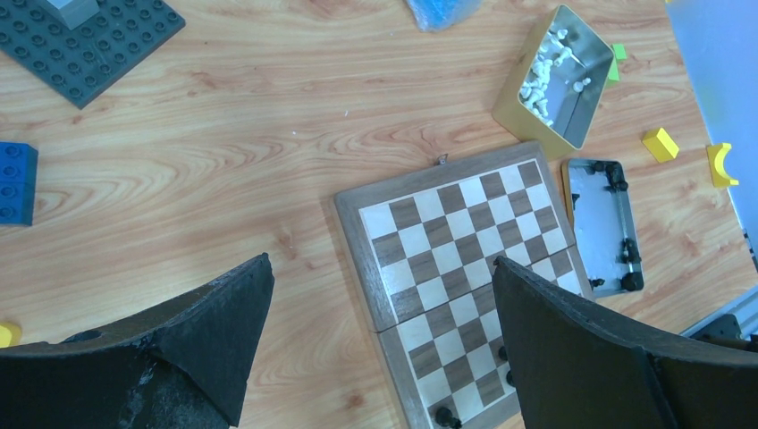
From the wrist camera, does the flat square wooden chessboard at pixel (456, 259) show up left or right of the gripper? It's right for the flat square wooden chessboard at pixel (456, 259).
